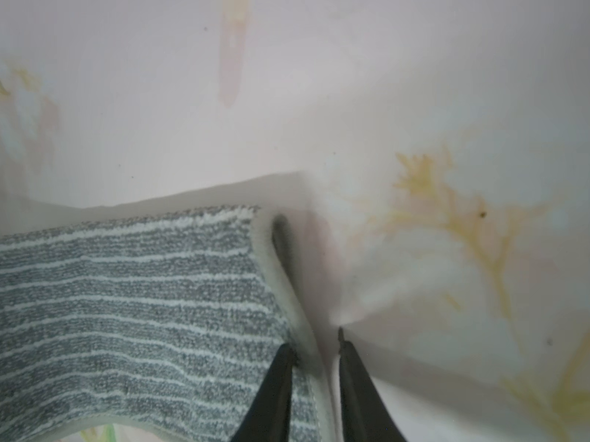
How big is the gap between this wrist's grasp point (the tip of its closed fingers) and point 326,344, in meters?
0.008

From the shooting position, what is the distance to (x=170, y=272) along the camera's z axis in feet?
0.389

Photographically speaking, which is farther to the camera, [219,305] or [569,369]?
[219,305]

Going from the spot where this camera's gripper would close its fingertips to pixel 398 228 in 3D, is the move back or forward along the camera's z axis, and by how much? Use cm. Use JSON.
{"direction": "back", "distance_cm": 1.7}

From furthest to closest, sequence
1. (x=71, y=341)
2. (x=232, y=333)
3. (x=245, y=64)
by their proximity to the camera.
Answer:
(x=71, y=341), (x=232, y=333), (x=245, y=64)

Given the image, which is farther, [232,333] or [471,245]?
[232,333]

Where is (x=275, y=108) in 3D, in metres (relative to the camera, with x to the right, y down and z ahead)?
(-0.007, -0.037, 0.088)

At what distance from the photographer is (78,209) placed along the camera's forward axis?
16.2cm

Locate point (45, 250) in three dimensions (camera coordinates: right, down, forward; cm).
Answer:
(-13.8, 1.5, 14.9)

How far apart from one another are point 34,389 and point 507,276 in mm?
270

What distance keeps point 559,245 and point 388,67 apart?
0.064m

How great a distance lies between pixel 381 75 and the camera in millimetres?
70

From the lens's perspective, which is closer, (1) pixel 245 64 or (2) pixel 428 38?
(2) pixel 428 38

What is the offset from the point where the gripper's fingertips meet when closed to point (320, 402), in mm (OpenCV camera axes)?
(2, 17, 2)

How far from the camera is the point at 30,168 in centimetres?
18.0

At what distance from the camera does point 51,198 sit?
0.175m

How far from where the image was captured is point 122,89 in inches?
4.75

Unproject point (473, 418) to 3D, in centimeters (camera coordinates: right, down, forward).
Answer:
(6.1, 6.3, 8.1)

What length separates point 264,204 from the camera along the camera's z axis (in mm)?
99

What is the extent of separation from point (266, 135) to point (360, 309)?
0.228 feet

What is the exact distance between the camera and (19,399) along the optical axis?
0.177 m

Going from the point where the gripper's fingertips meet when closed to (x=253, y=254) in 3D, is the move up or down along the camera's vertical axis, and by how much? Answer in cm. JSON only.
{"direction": "up", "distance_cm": 3.7}

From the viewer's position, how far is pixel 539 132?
57mm

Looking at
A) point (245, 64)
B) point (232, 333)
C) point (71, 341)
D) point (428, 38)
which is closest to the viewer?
point (428, 38)

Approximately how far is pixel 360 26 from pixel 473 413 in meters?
0.122

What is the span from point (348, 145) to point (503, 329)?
0.233ft

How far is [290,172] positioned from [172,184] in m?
0.062
